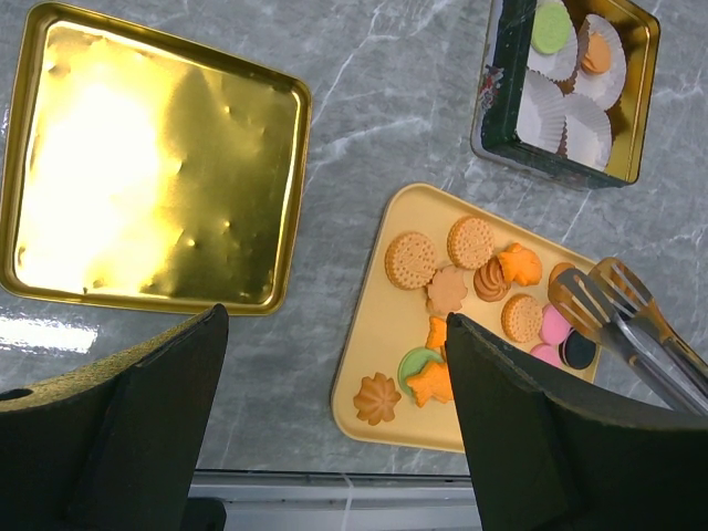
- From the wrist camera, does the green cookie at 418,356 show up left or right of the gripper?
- Right
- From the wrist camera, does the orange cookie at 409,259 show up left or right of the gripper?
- Right
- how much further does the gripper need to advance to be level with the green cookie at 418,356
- Approximately 10.1 centimetres
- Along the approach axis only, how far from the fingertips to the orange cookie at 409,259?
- Approximately 15.6 centimetres
